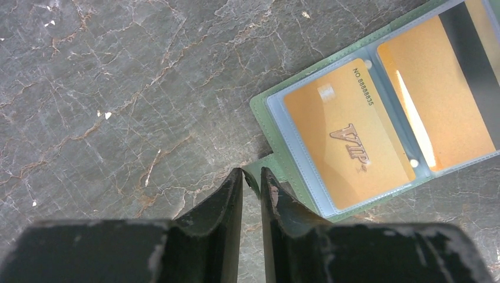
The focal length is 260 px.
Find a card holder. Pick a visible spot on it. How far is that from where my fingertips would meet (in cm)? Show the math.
Where the fingertips would meet: pixel (250, 174), depth ≈ 14.9 cm
Card holder: pixel (388, 120), depth ≈ 15.7 cm
Forward = object depth − fingertip depth = 15.7 − 14.9 = 0.8 cm
Right of the fingertips ≈ 8.5 cm
Down from the fingertips ≈ -3.2 cm
Straight-line distance = √(forward² + right² + down²) = √(0.8² + 8.5² + (-3.2)²) = 9.1 cm
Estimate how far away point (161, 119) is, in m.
0.191
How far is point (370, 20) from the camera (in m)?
0.160
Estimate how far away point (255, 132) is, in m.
0.182
